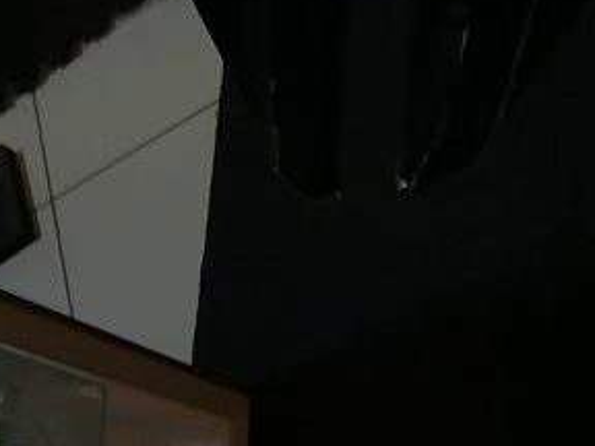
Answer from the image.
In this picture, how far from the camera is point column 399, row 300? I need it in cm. 59 centimeters
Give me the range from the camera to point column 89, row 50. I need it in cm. 90 centimeters
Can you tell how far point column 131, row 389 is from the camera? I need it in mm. 476 millimeters
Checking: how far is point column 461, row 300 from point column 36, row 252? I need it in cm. 46 centimeters
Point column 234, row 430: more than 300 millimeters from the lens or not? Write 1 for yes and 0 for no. 1
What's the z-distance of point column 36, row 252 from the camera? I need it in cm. 84 centimeters
